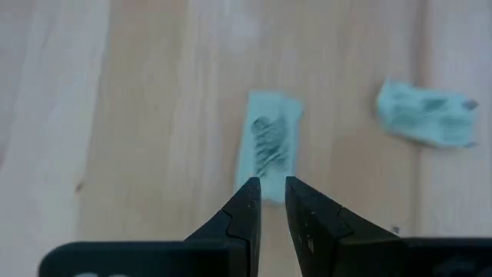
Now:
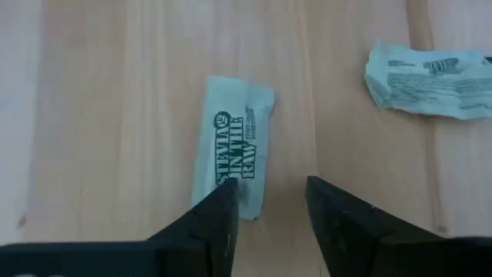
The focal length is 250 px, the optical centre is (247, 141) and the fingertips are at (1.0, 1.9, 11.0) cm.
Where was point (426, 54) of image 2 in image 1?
[422, 93]
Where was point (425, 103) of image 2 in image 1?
[417, 131]
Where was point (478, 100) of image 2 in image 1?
[453, 133]
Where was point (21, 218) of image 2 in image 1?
[79, 183]
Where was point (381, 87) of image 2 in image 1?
[387, 114]
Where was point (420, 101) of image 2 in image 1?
[413, 129]
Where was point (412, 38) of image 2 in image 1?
[415, 75]
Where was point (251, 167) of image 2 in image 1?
[282, 164]
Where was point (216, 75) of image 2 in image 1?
[257, 88]
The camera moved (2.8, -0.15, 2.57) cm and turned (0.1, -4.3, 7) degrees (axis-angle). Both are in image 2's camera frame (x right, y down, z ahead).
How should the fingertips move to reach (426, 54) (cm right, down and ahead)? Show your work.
In image 1: (422, 93)
Lens distortion: small
Without the rotation = (422, 93) rotated by (-0.1, 4.3, -7) degrees = (444, 67)
Shift in x = 444 - 426 = 18 px
Pixels from centre = 444 - 247 = 197 px
Depth = (focal length × move right - pixels from centre × move ahead) / shift = (250 × 2.8 - 197 × 2.57) / 18 = (700 - 506.29) / 18 = 193.71 / 18 = 10.8 cm
Right of the camera = (x - centre x) × depth / focal length = (426 - 247) × 10.8 / 250 = 7.7 cm
Down from the camera = (y - centre y) × depth / focal length = (54 - 141) × 10.8 / 250 = -3.8 cm
From the fingertips = (right, down, depth) - fingertips = (7.7, -3.8, 10.8) - (1.0, 1.9, 11.0) = (6.7, -5.7, -0.2) cm
Between the fingers? no
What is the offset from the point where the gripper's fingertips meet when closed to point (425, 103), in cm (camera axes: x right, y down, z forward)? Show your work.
In image 1: (417, 131)
Lens distortion: small
Without the rotation = (417, 131) rotated by (-0.1, 4.3, -7) degrees = (443, 108)
Shift in x = 443 - 425 = 18 px
Pixels from centre = 443 - 247 = 196 px
Depth = (focal length × move right - pixels from centre × move ahead) / shift = (250 × 2.8 - 196 × 2.57) / 18 = (700 - 503.72) / 18 = 196.28 / 18 = 10.9 cm
Right of the camera = (x - centre x) × depth / focal length = (425 - 247) × 10.9 / 250 = 7.8 cm
Down from the camera = (y - centre y) × depth / focal length = (103 - 141) × 10.9 / 250 = -1.7 cm
From the fingertips = (right, down, depth) - fingertips = (7.8, -1.7, 10.9) - (1.0, 1.9, 11.0) = (6.8, -3.6, -0.1) cm
Between the fingers? no
